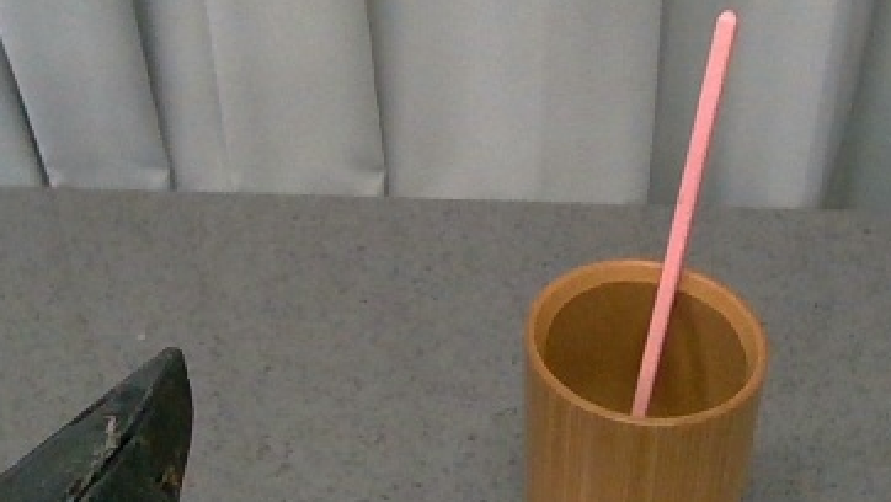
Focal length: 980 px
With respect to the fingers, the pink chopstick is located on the right.
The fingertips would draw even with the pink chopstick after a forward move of 246 mm.
